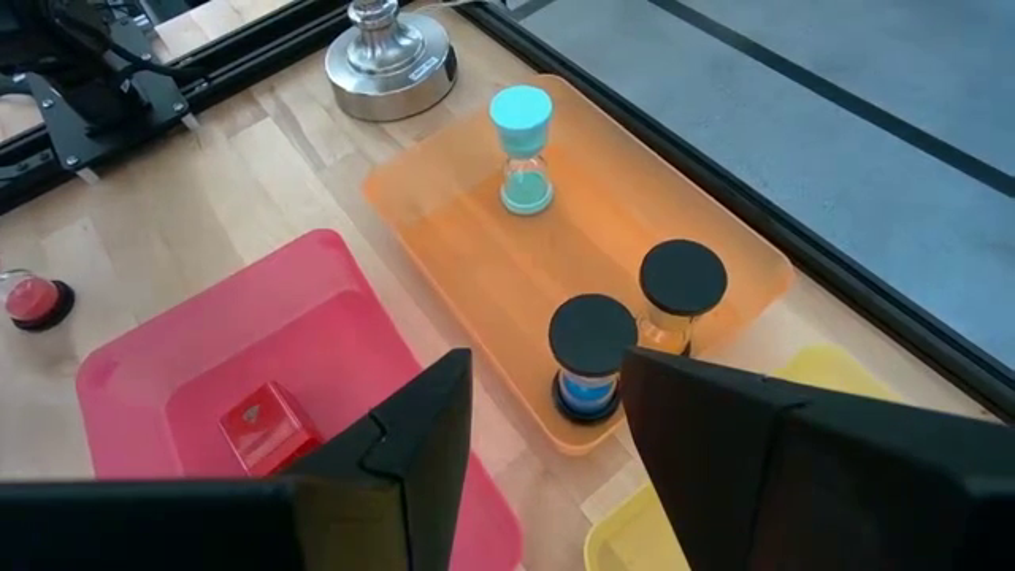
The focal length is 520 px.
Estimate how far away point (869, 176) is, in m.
1.416
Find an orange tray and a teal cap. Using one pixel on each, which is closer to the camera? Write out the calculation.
Orange tray: at (505, 262), depth ≈ 41.5 cm
Teal cap: at (524, 103), depth ≈ 36.4 cm
Comparison: 36.4 < 41.5
Answer: teal cap
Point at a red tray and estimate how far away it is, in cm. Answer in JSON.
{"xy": [287, 325], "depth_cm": 40.3}
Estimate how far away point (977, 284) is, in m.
1.234
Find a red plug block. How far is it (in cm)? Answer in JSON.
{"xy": [270, 433], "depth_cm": 32.8}
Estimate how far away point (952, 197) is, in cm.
136.4
